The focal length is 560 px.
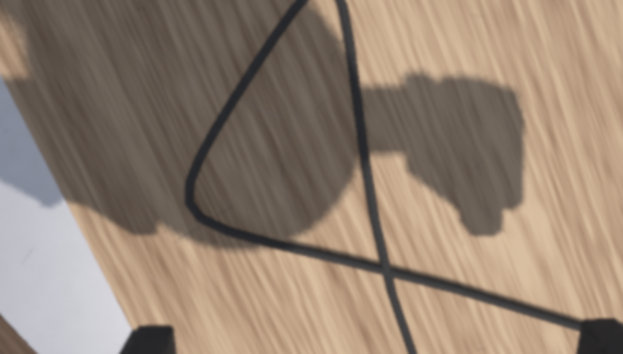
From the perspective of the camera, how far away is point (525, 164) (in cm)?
19.6

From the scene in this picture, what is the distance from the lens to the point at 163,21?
0.612ft

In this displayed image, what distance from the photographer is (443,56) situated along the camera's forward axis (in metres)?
0.186

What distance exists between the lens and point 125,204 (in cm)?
20.5

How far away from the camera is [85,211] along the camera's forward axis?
20.7 cm

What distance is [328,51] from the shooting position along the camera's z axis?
187 mm

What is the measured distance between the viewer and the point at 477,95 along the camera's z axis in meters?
0.190

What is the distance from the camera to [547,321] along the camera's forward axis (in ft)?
0.686
